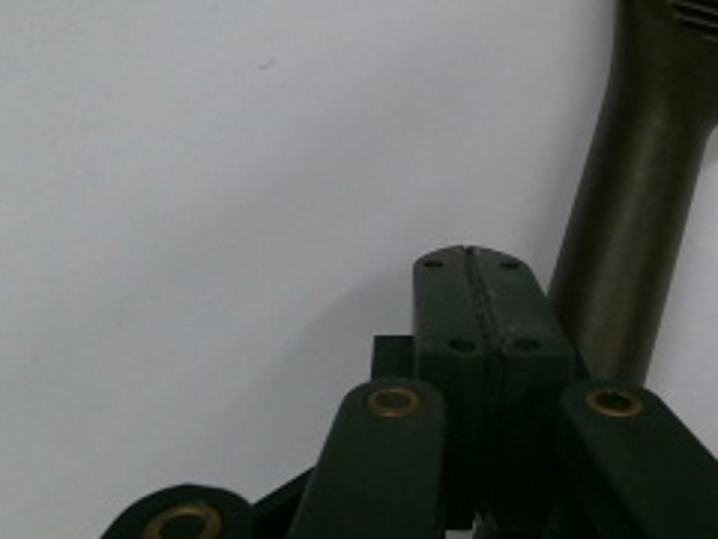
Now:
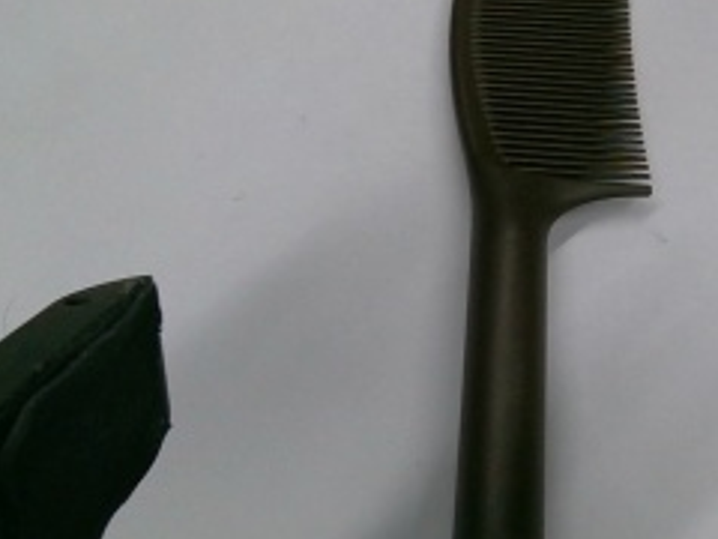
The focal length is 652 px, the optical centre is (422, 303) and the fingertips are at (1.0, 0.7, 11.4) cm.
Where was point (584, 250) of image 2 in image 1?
out of view
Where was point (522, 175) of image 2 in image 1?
[695, 41]
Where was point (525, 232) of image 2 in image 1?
[679, 125]
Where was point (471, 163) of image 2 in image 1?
[624, 8]
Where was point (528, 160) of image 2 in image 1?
[709, 23]
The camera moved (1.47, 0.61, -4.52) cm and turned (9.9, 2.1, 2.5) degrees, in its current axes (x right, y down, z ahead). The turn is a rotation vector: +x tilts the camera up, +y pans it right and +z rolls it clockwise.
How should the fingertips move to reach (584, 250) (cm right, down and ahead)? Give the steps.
Match in image 1: out of view, so can't triangulate
Depth by eye ≈ 16.8 cm
Right of the camera = (x − centre x) × depth ÷ focal length = (584 − 422) × 16.8 ÷ 652 = 4.2 cm
Down from the camera = (y − centre y) × depth ÷ focal length = (250 − 303) × 16.8 ÷ 652 = -1.4 cm
Offset = (right, down, depth) − fingertips = (4.2, -1.4, 16.8) − (1.0, 0.7, 11.4) = (3.2, -2.1, 5.4) cm
Is that point where the fingertips would close? no
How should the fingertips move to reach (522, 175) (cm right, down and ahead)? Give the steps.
Match in image 1: (695, 41)
Lens distortion: small
Without the rotation = (695, 41) rotated by (-9.9, -2.1, -2.5) degrees = (645, 157)
Parallax in x = 645 − 522 = 123 px
Pixels from centre = 645 − 422 = 223 px
Depth = (focal length × move right − pixels from centre × move ahead) ÷ parallax = (652 × 1.47 − 223 × (-4.52)) ÷ 123 = (958.44 − (-1007.96)) ÷ 123 = 1966.4 ÷ 123 = 16.0 cm
Right of the camera = (x − centre x) × depth ÷ focal length = (522 − 422) × 16.0 ÷ 652 = 2.5 cm
Down from the camera = (y − centre y) × depth ÷ focal length = (175 − 303) × 16.0 ÷ 652 = -3.1 cm
Offset = (right, down, depth) − fingertips = (2.5, -3.1, 16.0) − (1.0, 0.7, 11.4) = (1.5, -3.8, 4.6) cm
Is that point where the fingertips would close? no
